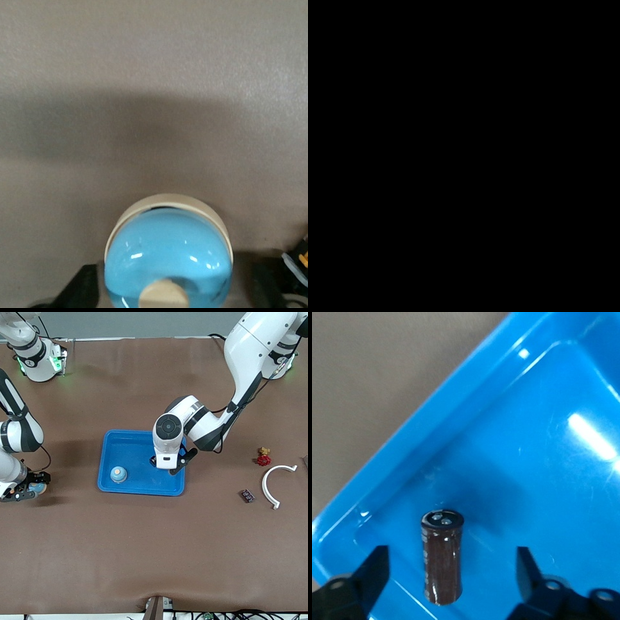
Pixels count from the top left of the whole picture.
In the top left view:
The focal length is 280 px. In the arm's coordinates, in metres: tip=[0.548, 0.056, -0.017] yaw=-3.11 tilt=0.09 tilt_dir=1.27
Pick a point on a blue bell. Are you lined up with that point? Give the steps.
Blue bell: pixel (168, 271)
Going straight down, the gripper lands at: (174, 270)
Offset right in the image ≈ 0.003 m
Offset up in the image ≈ 0.033 m
Image right, in the arm's axes = (cos(yaw), sin(yaw)) = (cos(-3.11), sin(-3.11)) = (-1.000, -0.032)
Image up, in the arm's axes = (-sin(yaw), cos(yaw)) = (0.032, -1.000)
Move = offset right × image right + offset up × image up = 0.003 × (-1.000, -0.032) + 0.033 × (0.032, -1.000) = (-0.002, -0.033) m
Goal = tip + move = (0.548, 0.056) + (-0.002, -0.033) = (0.546, 0.023) m
Distance to move = √((-0.002)² + (-0.033)²) = 0.033 m
Lined up (within 0.02 m)? 0.033 ≥ 0.02, so no
